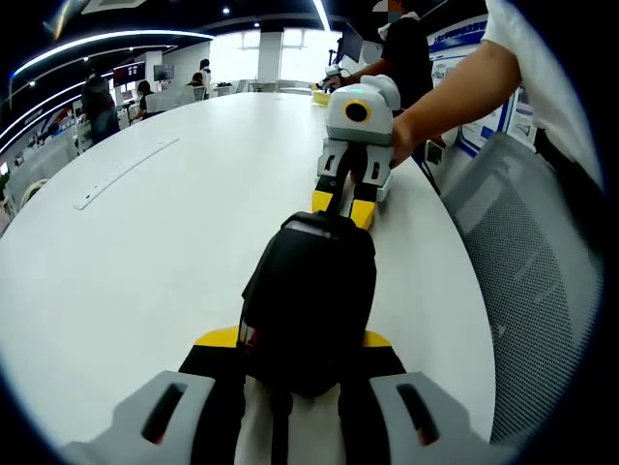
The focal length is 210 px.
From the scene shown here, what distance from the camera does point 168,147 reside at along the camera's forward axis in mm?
355

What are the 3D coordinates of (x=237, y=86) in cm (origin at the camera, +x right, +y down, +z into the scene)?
(-175.9, -413.6, 426.3)

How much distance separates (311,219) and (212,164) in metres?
0.283

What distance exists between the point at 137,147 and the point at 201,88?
3554 millimetres

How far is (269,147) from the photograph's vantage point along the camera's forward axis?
0.362 m

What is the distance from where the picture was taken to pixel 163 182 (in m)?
0.244

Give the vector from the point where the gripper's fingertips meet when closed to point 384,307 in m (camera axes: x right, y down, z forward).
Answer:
(0.062, -0.004, 0.031)

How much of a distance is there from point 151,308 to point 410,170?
478mm

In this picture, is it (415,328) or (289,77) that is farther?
(289,77)

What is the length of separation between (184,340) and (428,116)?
0.393 metres

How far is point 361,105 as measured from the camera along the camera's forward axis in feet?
0.544

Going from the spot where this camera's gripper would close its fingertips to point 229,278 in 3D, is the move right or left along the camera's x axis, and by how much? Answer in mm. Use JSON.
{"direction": "left", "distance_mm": 60}

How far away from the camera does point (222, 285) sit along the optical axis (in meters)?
0.146

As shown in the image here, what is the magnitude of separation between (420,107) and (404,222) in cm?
19.3

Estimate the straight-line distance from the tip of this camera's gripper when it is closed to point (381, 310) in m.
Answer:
0.066

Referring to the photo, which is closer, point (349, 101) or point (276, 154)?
point (349, 101)

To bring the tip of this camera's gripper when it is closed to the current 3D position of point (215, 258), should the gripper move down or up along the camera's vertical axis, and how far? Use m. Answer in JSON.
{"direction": "up", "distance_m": 0.042}

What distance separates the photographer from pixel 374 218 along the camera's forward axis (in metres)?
0.230

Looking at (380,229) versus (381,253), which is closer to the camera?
(381,253)

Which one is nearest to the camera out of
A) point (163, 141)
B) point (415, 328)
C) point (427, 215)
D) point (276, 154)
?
point (415, 328)

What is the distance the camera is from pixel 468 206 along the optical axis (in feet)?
0.844

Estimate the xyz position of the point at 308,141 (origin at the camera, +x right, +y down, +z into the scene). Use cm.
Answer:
(1.3, -20.9, 41.1)

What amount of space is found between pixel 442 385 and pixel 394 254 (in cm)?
13.5

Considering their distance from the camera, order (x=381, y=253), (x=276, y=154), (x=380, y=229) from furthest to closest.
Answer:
(x=276, y=154) > (x=380, y=229) > (x=381, y=253)

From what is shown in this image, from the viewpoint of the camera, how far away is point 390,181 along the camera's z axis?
7.76 inches

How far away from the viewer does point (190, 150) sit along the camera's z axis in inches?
13.23

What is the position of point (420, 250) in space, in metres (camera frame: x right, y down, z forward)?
(0.131, 0.013, 0.200)
